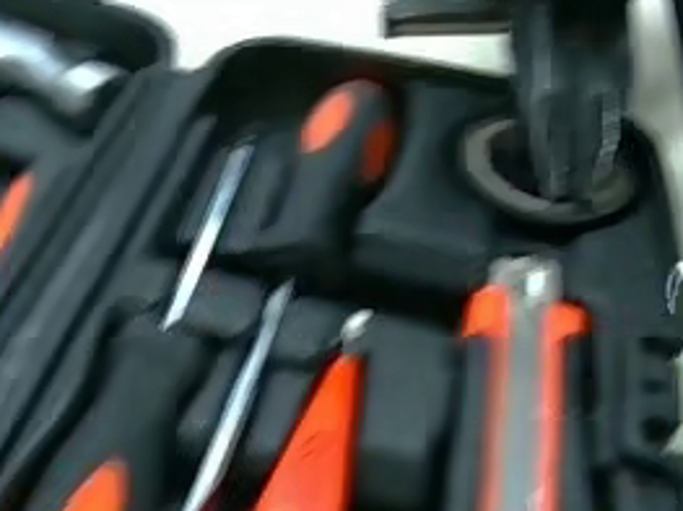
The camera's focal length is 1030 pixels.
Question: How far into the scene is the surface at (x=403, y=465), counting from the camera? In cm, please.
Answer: It's 22 centimetres away.

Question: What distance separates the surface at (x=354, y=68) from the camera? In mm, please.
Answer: Around 343 millimetres.

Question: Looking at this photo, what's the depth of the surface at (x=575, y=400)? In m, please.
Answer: I'd estimate 0.24 metres.

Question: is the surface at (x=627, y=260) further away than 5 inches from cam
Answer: Yes

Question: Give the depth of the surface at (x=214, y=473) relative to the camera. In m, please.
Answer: The surface at (x=214, y=473) sits about 0.22 metres away.

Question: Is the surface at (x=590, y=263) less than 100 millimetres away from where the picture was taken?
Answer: No

